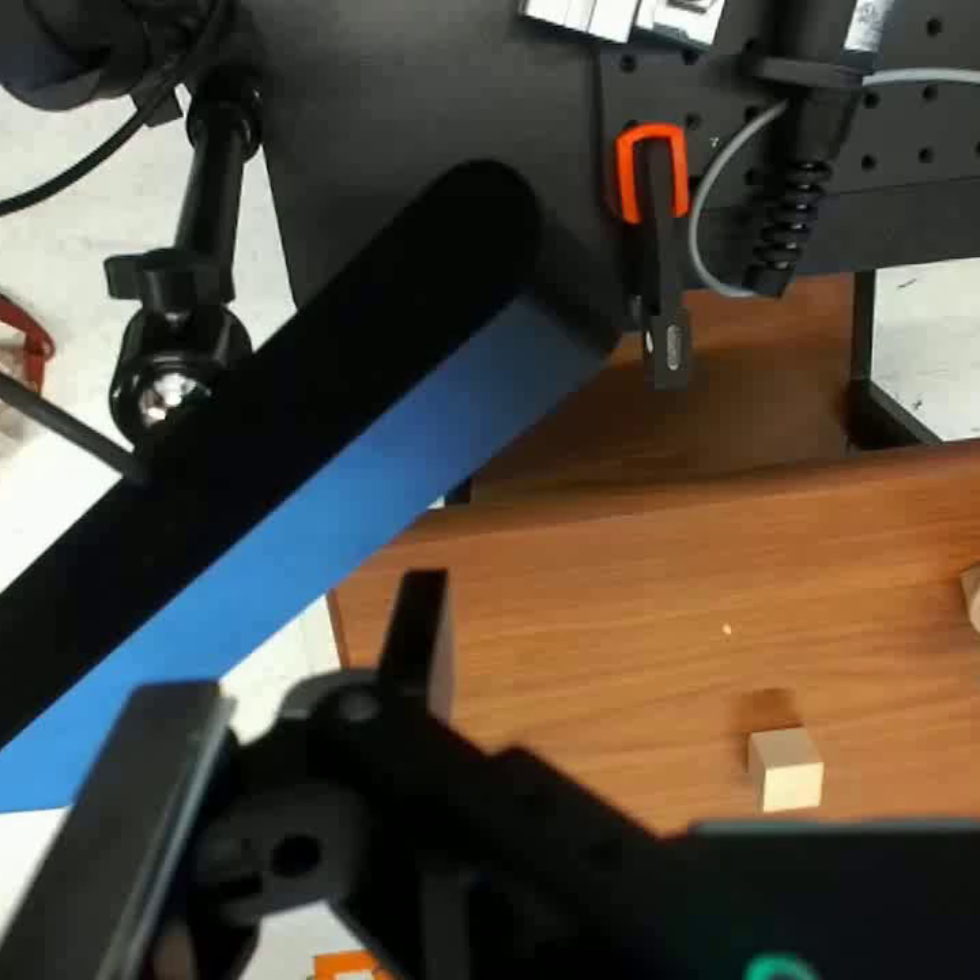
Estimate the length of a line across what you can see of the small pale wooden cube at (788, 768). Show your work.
Physical size: about 3.8 cm
Opposite edges: (750, 773), (823, 765)
Apparent size = sqrt((823 - 750)^2 + (773 - 765)^2) = 73 px
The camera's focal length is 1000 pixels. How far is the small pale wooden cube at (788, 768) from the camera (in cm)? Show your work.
Distance = focal length * physical size / apparent size = 1000 * 3.8 / 73 = 52.1 cm
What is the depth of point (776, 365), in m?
0.861
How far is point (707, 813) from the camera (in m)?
0.566
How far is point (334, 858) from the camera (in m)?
0.114
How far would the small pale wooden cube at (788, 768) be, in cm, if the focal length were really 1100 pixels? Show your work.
Distance = focal length * physical size / apparent size = 1100 * 3.8 / 73 = 57.3 cm
